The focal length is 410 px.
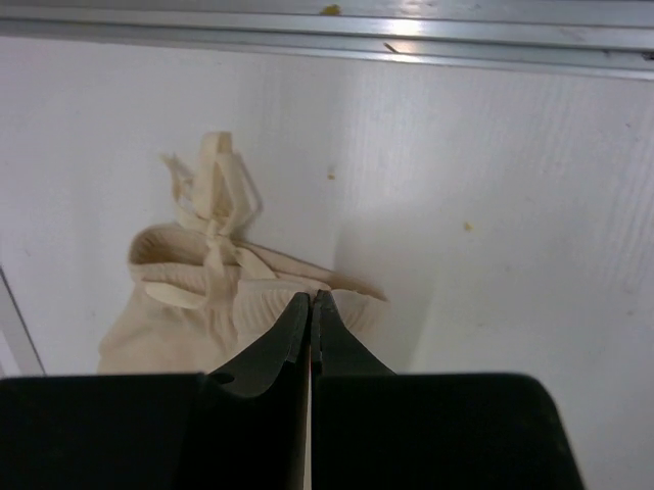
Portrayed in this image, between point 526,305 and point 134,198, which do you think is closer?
point 526,305

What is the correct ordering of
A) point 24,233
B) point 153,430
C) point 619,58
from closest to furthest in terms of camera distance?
point 153,430 → point 619,58 → point 24,233

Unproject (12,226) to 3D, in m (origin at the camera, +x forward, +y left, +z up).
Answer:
(0.373, 0.296, 0.020)

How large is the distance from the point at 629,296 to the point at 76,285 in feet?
1.361

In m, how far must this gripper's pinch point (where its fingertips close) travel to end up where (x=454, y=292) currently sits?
0.124

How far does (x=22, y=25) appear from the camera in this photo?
0.313 meters

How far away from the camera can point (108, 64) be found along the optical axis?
29.2 centimetres

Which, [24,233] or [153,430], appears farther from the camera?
[24,233]

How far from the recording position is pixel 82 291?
1.181ft

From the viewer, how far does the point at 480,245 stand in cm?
23.1

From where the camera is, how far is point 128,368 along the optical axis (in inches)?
12.83

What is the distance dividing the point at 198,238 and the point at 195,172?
5.0 cm

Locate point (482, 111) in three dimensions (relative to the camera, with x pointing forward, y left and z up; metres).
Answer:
(0.214, -0.082, 0.073)

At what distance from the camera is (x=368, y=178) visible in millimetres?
244

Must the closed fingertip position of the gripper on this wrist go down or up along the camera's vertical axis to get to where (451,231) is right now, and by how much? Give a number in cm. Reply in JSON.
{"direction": "up", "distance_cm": 2.9}

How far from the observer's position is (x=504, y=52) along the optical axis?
0.677 feet

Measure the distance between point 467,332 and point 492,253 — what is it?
0.052 m

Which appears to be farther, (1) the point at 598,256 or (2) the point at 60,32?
(2) the point at 60,32

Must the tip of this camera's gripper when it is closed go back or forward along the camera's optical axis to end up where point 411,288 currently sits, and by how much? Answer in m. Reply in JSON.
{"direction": "forward", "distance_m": 0.103}

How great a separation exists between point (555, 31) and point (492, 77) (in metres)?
0.034

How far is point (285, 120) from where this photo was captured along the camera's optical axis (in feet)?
0.833

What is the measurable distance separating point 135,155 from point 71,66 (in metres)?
0.085

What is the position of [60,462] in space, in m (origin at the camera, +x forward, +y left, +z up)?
(0.030, 0.020, -0.016)

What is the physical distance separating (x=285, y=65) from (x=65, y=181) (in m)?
0.220

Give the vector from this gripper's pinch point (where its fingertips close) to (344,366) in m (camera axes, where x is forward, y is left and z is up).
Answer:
(-0.069, -0.008, -0.004)

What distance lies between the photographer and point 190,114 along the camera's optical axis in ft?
0.911

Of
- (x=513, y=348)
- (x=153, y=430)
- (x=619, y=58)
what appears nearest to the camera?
(x=153, y=430)
